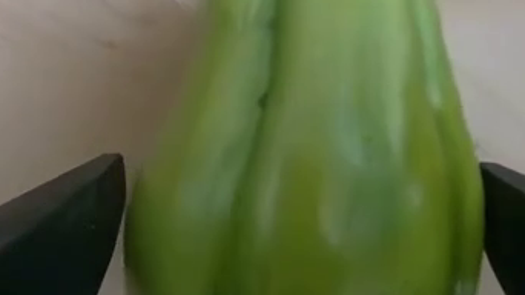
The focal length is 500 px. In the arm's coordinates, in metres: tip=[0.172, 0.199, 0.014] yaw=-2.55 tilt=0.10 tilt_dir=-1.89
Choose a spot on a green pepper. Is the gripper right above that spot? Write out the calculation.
Green pepper: at (304, 134)
Where the gripper would land: (309, 175)
Error right in the image ≈ -0.005 m
Error up in the image ≈ 0.018 m
Image right, in the arm's axes = (cos(yaw), sin(yaw)) = (cos(-2.55), sin(-2.55)) = (-0.830, -0.558)
Image up, in the arm's axes = (-sin(yaw), cos(yaw)) = (0.558, -0.830)
Move = error right × image right + error up × image up = -0.005 × (-0.830, -0.558) + 0.018 × (0.558, -0.830) = (0.014, -0.012) m
Target = tip + move = (0.172, 0.199) + (0.014, -0.012) = (0.186, 0.187) m
Length of the move = √(0.014² + (-0.012)²) = 0.018 m
Lined up (within 0.02 m)? 0.018 < 0.02, so yes
